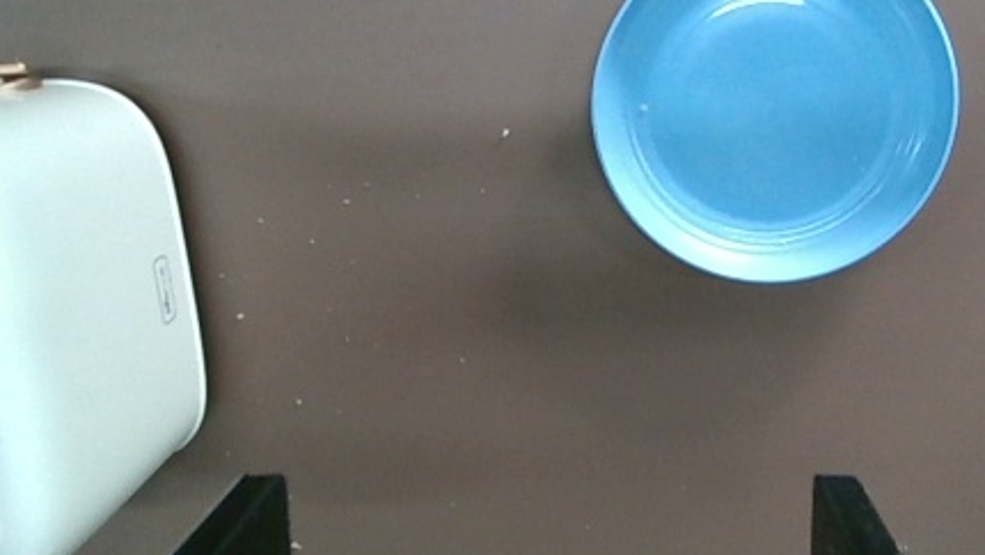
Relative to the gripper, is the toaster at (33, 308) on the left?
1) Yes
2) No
1
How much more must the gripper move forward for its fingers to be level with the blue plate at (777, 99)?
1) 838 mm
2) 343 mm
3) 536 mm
2
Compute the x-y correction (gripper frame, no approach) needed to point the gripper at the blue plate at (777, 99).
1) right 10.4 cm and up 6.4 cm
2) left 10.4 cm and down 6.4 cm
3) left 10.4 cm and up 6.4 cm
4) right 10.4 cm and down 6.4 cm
1
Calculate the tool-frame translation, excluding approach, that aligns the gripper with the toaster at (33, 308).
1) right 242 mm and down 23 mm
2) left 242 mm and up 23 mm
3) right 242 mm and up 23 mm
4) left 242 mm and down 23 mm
4
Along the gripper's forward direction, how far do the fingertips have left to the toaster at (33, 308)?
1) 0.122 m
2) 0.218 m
2
